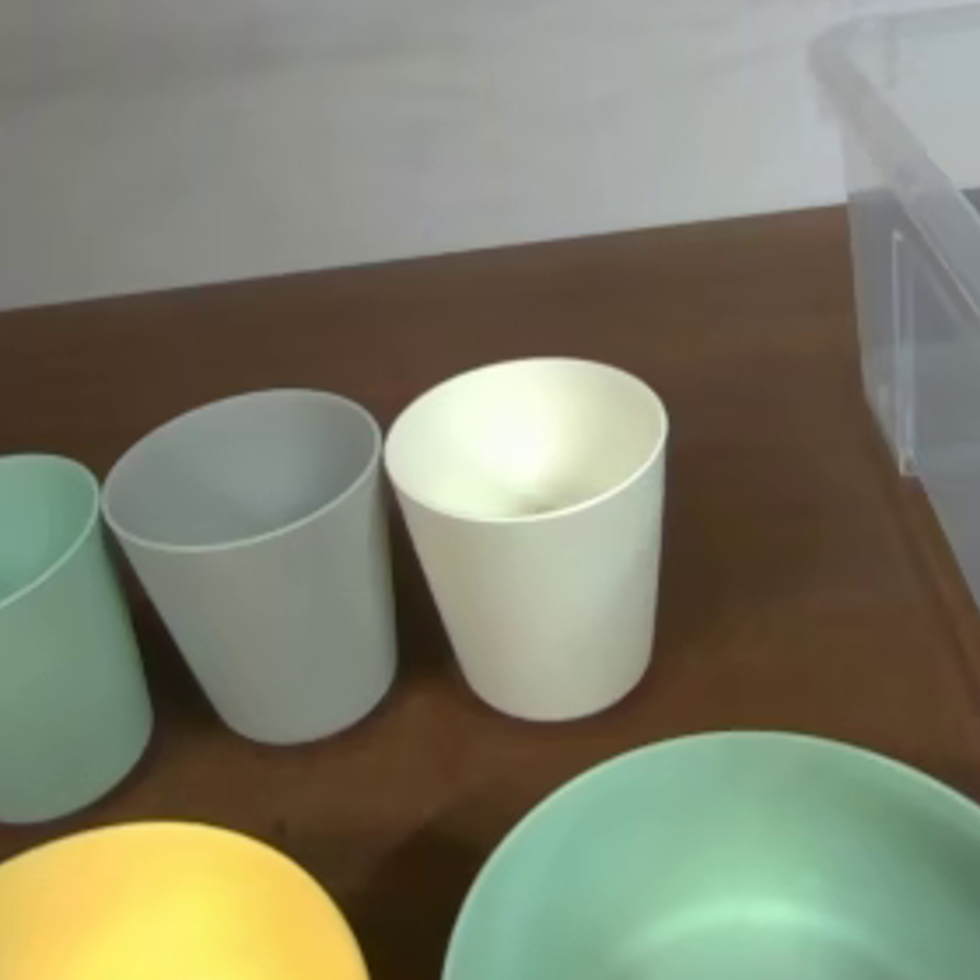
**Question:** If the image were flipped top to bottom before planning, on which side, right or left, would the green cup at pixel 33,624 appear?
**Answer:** left

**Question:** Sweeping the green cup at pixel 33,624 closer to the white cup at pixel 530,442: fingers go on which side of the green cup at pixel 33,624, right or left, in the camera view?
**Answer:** left

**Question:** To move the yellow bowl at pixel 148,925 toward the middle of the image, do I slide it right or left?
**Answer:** right

